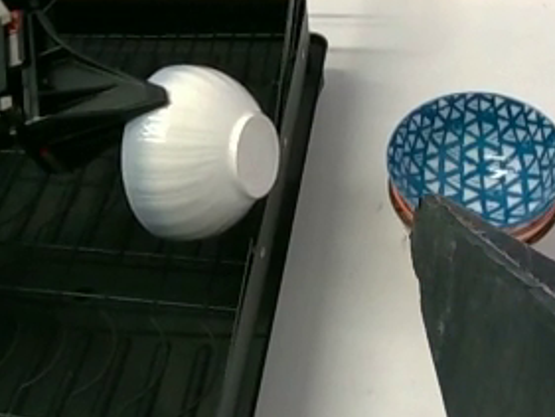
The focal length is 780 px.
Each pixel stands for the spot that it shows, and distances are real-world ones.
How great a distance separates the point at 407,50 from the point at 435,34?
0.034 meters

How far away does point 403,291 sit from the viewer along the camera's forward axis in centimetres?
58.0

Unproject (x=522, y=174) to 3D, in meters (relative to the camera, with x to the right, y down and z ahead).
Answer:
(0.173, -0.025, 0.569)

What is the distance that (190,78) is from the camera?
50.6cm

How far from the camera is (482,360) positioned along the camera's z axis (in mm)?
115

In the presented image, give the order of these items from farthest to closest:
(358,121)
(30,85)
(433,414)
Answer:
(358,121)
(433,414)
(30,85)

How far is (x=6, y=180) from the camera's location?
0.652 meters

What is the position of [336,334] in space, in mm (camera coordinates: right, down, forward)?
(40, 87, 566)

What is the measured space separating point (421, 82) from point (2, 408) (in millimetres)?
437

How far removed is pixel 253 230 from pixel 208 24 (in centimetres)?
21.8

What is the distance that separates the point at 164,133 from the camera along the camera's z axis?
1.592 ft

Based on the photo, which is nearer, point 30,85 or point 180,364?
point 30,85

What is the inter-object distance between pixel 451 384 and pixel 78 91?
0.389 m

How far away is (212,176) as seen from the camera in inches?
19.35

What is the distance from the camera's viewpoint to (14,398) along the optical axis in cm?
53.1

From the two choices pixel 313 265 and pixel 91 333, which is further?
pixel 313 265

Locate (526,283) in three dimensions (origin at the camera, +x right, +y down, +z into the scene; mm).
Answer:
(31, 9, 101)

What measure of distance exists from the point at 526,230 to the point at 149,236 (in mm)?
272

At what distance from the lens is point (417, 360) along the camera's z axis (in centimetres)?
54.8

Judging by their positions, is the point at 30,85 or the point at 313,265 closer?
the point at 30,85

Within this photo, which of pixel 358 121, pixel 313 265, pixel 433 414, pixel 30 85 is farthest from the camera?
pixel 358 121

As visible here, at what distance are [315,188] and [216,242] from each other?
0.102 m

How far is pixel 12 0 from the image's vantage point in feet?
1.700
